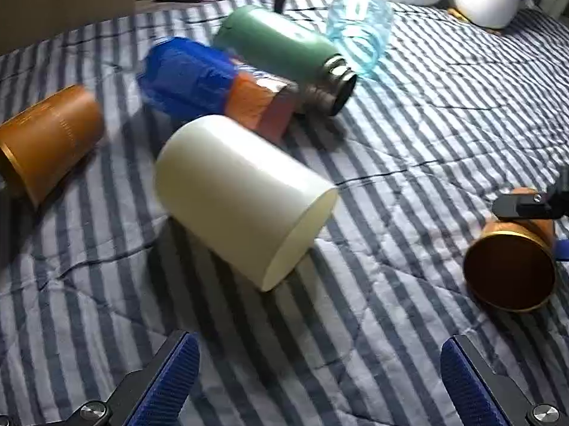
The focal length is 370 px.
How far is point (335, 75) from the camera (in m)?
0.29
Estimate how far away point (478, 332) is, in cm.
25.5
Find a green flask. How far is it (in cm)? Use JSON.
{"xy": [263, 38], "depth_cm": 28.2}
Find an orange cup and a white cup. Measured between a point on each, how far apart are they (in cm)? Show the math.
Orange cup: pixel (41, 143), depth: about 19.7 cm
White cup: pixel (257, 206), depth: about 19.2 cm
Difference across the image: about 16.8 cm
Depth difference = 19.7 - 19.2 = 0.5 cm
Total distance = sqrt(difference across the image^2 + depth difference^2) = sqrt(16.8^2 + 0.5^2) = 16.8 cm
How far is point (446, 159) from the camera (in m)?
0.34
